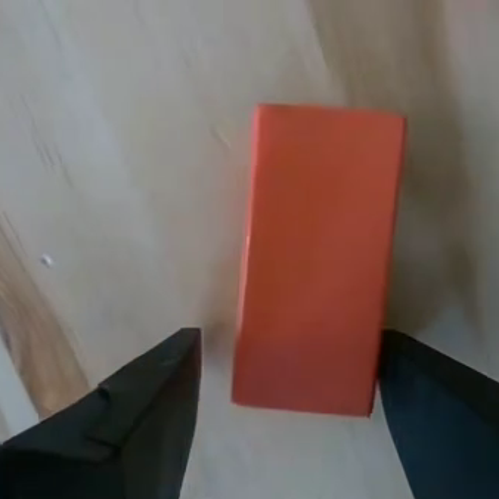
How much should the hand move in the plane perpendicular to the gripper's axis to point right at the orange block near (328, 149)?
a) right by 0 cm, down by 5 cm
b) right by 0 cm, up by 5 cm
b)
